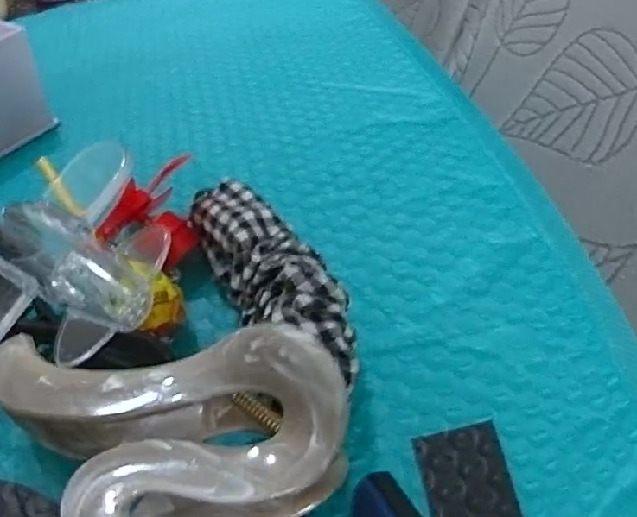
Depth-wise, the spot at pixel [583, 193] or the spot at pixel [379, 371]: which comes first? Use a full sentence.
The nearer to the camera, of the spot at pixel [583, 193] and the spot at pixel [379, 371], is the spot at pixel [379, 371].
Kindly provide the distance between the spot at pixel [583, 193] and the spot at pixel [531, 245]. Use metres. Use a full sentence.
Going straight from the spot at pixel [583, 193] to the spot at pixel [531, 245] covers 0.173 metres.
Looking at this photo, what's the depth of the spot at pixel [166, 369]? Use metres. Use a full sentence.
As far as I can tell, the spot at pixel [166, 369] is 0.108 metres from the camera.
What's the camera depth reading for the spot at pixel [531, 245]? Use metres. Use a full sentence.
Measured from the camera, the spot at pixel [531, 245] is 0.182 metres away.
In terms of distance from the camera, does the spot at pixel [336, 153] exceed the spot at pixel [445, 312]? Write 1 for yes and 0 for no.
1
